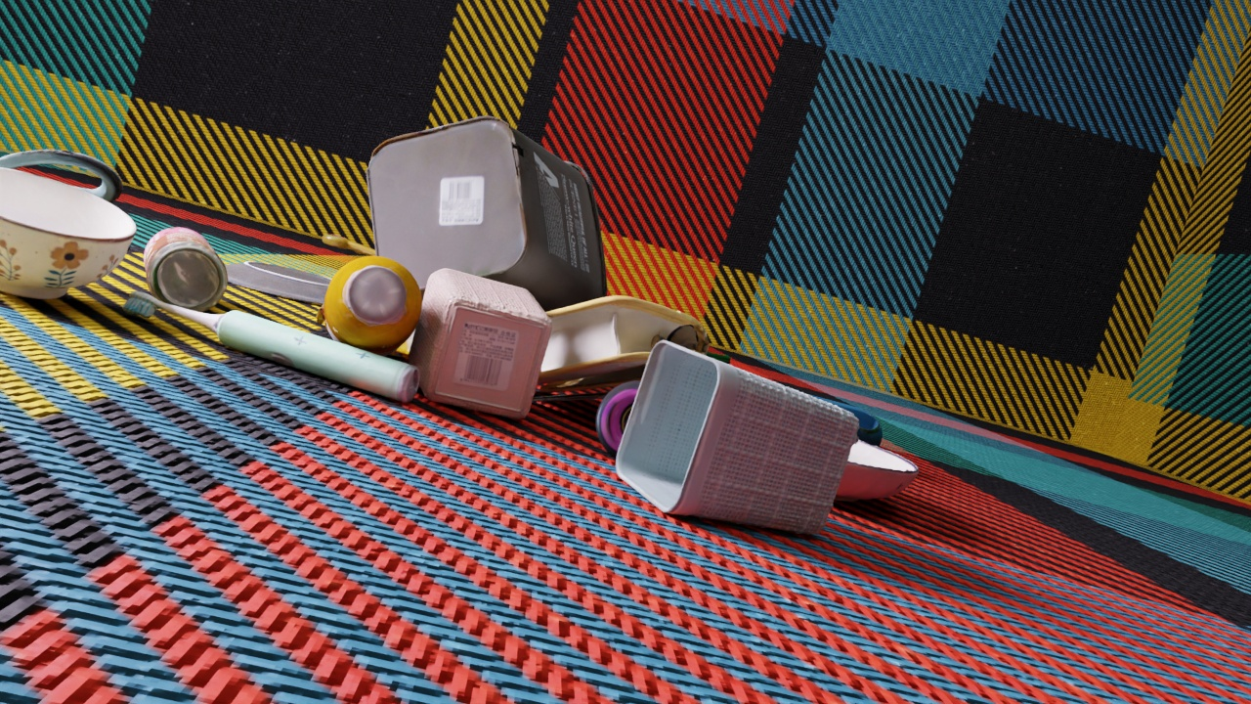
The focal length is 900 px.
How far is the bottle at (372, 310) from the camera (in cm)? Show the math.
Opposite edges: (322, 303), (421, 303)
True span: about 7.2 cm
Apparent span = 421 - 322 = 99 px
Depth = focal length * true span / apparent span = 900 * 7.2 / 99 = 65.5 cm
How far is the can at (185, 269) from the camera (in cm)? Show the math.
Opposite edges: (184, 227), (184, 308)
True span: about 6.8 cm
Apparent span = 308 - 227 = 81 px
Depth = focal length * true span / apparent span = 900 * 6.8 / 81 = 75.6 cm
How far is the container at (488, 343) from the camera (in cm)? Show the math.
Opposite edges: (414, 330), (541, 363)
True span: about 9.9 cm
Apparent span = sqrt((541 - 414)^2 + (363 - 330)^2) = 131 px
Depth = focal length * true span / apparent span = 900 * 9.9 / 131 = 68.0 cm
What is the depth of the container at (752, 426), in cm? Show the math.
Opposite edges: (629, 415), (837, 491)
True span: about 13.5 cm
Apparent span = sqrt((837 - 629)^2 + (491 - 415)^2) = 221 px
Depth = focal length * true span / apparent span = 900 * 13.5 / 221 = 55.0 cm
